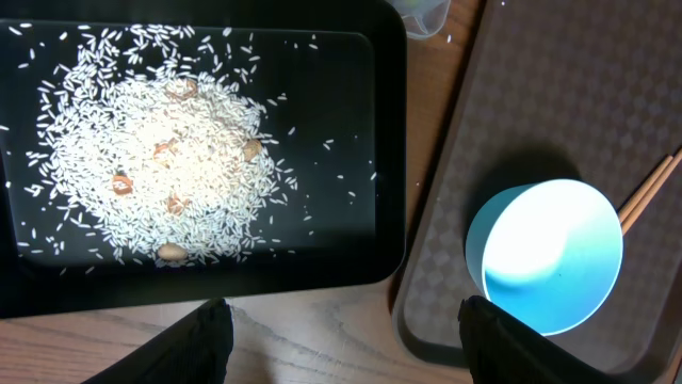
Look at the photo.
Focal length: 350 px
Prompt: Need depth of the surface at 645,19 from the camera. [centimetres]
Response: about 29.4 centimetres

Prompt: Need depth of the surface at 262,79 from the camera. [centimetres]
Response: about 24.3 centimetres

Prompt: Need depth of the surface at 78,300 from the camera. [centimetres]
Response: about 21.6 centimetres

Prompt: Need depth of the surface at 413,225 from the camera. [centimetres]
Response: about 28.1 centimetres

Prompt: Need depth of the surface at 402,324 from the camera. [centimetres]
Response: about 28.9 centimetres

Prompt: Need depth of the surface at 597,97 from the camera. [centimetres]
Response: about 29.6 centimetres

